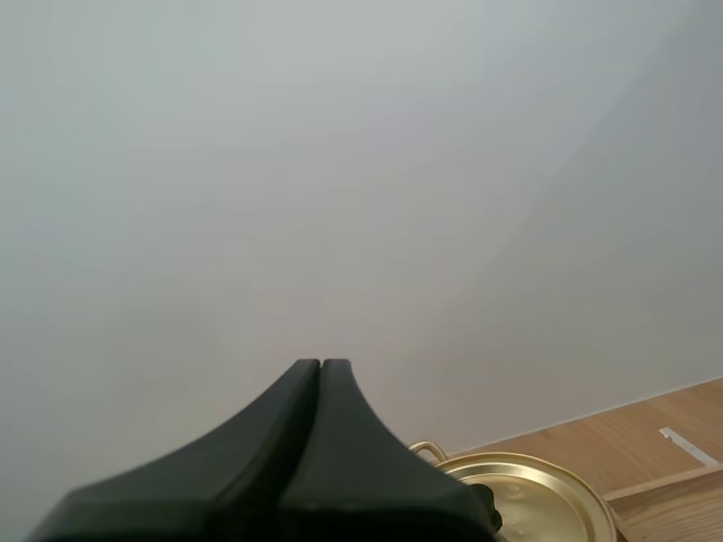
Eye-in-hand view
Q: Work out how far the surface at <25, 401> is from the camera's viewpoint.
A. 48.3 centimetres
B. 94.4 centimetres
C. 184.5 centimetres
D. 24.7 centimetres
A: A
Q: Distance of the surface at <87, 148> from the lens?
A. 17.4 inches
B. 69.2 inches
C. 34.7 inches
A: A
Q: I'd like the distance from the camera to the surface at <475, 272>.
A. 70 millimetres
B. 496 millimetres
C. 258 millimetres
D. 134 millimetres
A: B
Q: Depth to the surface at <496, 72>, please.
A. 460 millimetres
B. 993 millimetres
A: A
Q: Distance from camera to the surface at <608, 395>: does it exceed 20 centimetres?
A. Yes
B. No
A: A
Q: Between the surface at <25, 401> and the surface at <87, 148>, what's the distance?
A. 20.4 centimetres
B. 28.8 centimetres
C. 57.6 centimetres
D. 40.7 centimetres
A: B
